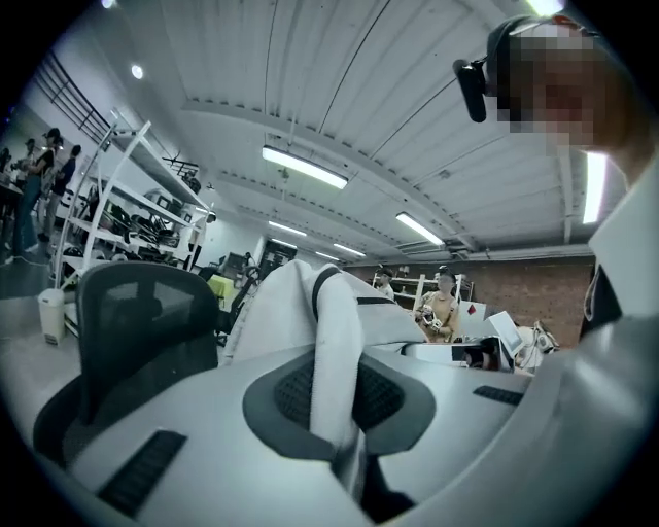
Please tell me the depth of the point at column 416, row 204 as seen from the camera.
2.180 metres or so.
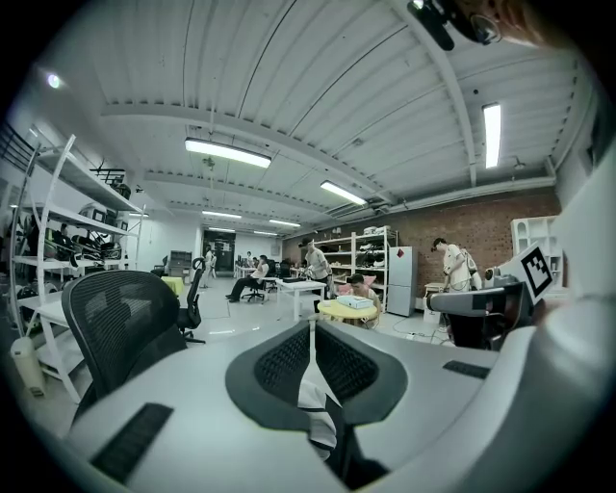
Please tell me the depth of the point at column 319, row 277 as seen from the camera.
2.732 metres or so.
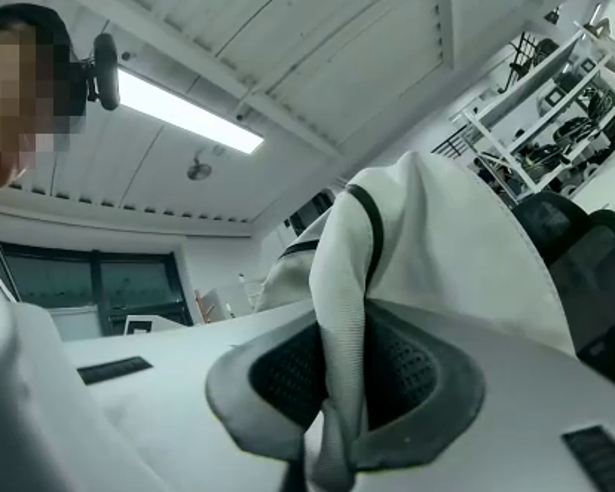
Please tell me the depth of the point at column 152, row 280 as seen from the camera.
2.804 metres or so.
